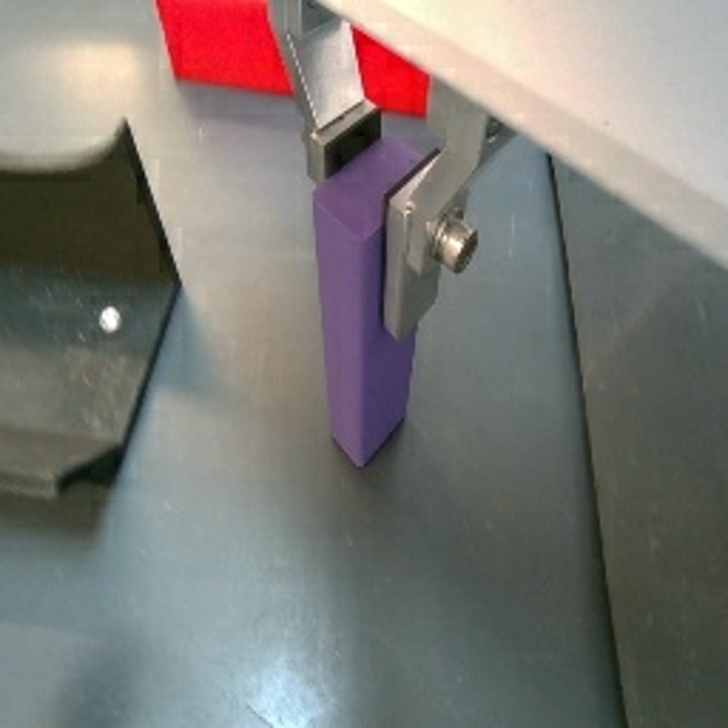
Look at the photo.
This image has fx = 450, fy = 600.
point (58,345) range from camera - 215 mm
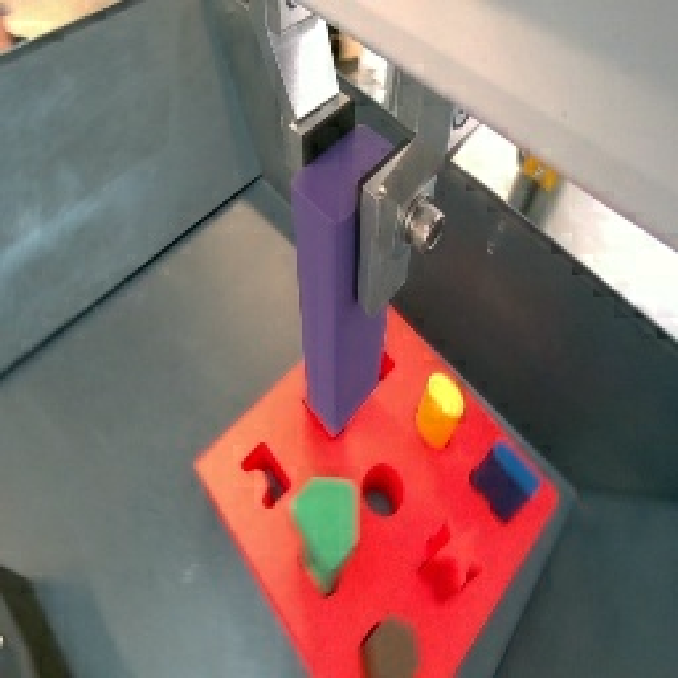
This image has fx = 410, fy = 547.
point (144,131) range from camera - 510 mm
